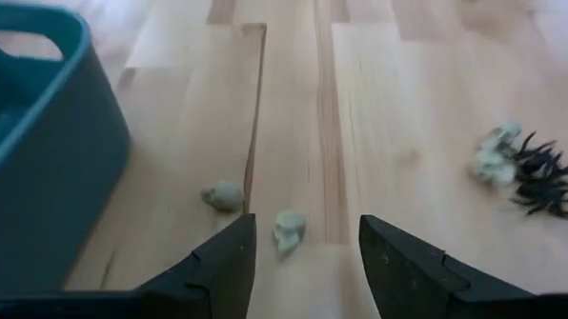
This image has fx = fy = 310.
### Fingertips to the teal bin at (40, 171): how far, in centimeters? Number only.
9.1

